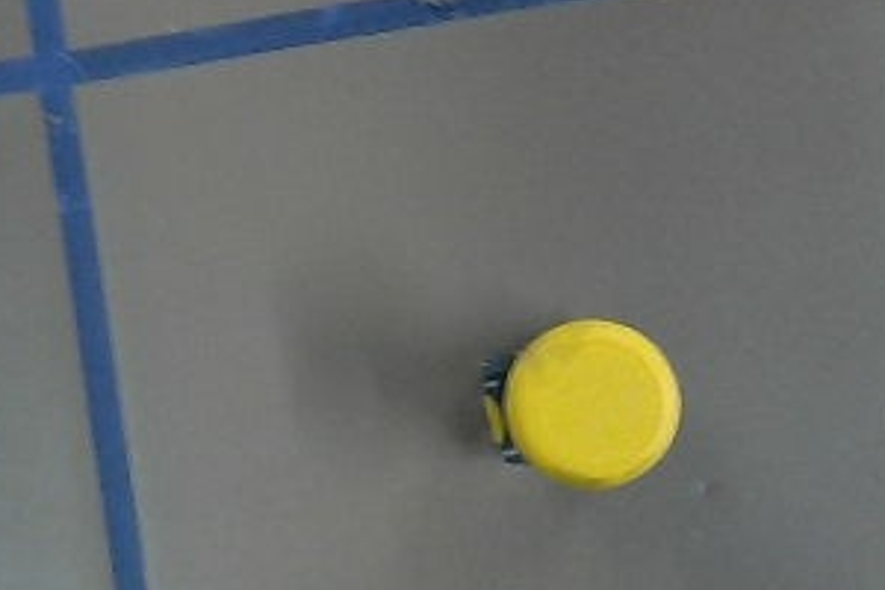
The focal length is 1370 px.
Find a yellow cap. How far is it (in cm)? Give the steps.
Position in the image: (591, 393)
Endpoints: (505, 404), (679, 404)
Apparent size = 679 - 505 = 174 px
Physical size ~ 3.8 cm
Distance = focal length * physical size / apparent size = 1370 * 3.8 / 174 = 29.9 cm
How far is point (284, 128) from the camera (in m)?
0.389
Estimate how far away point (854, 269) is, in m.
0.375
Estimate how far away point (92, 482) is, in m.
0.401
